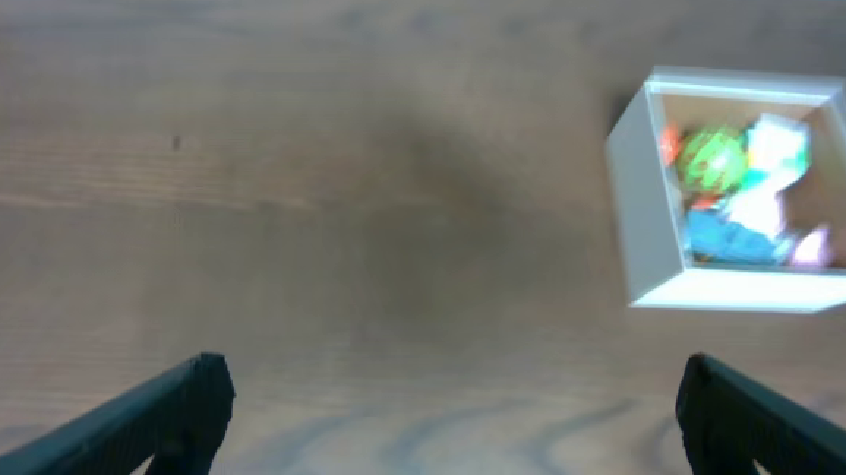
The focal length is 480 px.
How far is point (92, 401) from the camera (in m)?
0.378
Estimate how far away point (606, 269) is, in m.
0.456
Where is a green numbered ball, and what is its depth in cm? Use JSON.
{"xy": [712, 165], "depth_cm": 45.2}
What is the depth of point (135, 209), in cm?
44.9
